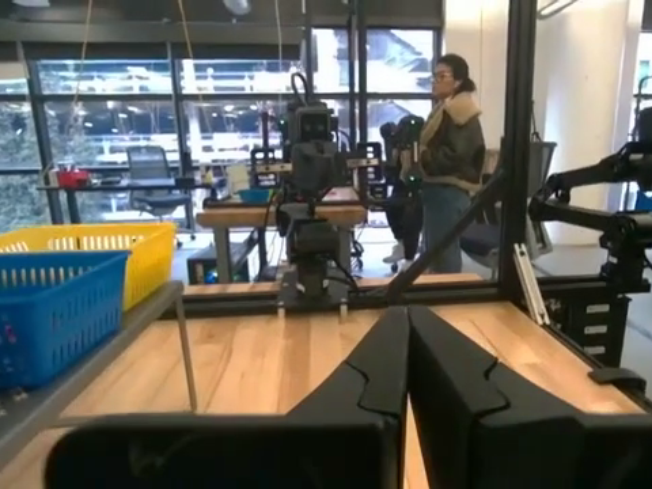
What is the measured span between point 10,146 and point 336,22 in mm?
3373

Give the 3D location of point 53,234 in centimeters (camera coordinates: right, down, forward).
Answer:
(-27.0, -1.0, 46.4)

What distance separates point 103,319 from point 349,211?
1.719m

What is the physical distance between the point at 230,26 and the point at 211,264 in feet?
8.611

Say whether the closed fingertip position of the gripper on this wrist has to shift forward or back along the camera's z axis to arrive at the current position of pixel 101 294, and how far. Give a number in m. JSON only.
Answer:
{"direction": "forward", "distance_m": 0.205}

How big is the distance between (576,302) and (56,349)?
0.809 metres

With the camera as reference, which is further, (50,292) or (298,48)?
(298,48)

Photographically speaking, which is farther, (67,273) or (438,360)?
(67,273)

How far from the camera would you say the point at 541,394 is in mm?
61

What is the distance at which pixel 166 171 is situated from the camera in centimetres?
442.1

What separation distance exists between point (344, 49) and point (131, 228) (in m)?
3.981

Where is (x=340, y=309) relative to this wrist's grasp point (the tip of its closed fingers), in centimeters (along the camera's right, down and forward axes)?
(0.5, 9.3, 66.5)

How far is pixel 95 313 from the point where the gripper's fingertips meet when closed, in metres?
0.267

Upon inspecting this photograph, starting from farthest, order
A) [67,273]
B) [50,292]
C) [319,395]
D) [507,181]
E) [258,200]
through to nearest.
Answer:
[258,200] > [507,181] > [67,273] > [50,292] > [319,395]

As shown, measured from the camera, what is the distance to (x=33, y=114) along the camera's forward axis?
451.2 centimetres

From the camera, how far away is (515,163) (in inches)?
28.77

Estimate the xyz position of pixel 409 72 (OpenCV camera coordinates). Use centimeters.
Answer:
(80.2, -164.2, 414.9)

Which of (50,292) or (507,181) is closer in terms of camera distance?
(50,292)

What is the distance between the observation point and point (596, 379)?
500 mm

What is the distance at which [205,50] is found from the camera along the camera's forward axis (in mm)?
4246

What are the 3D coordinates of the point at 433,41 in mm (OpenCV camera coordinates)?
(1025, -1923, 4084)

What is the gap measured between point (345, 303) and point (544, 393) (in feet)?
2.348

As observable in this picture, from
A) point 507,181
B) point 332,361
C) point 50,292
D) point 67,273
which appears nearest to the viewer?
point 50,292

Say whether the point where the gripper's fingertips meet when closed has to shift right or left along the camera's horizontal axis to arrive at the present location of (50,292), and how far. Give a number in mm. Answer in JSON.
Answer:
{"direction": "left", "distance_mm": 172}

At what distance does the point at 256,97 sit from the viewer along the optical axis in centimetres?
427.1

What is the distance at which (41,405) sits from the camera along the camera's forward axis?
24.8 centimetres

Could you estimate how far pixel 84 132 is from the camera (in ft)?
14.637
